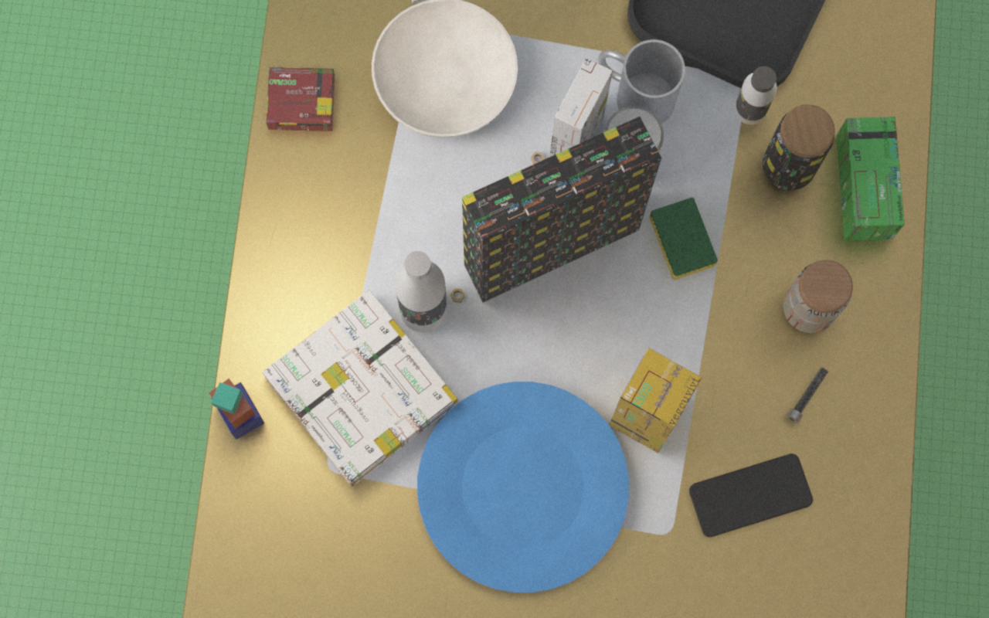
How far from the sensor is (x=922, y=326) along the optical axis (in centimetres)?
304.2

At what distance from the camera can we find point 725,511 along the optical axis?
7.429ft

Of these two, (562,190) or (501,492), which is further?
(501,492)

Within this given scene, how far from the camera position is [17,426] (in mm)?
2991

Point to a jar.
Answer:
(817, 296)

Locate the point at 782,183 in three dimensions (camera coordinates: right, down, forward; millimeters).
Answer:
(368, -160, 2343)

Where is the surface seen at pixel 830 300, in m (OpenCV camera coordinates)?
(0.405, -0.010, 2.213)

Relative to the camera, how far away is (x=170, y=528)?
2.955 m

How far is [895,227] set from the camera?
229.8 centimetres

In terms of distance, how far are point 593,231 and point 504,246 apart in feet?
0.579

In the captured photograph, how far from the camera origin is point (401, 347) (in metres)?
2.279

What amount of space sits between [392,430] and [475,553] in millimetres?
182

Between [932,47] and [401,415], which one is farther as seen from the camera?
[932,47]

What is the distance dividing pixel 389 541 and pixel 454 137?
517 mm

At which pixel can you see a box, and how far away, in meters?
[300,99], 2.362 meters

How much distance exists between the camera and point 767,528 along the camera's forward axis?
89.30 inches

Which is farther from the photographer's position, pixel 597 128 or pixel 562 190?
pixel 597 128

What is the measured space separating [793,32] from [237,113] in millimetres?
1089

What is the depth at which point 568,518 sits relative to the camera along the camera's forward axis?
226.4cm
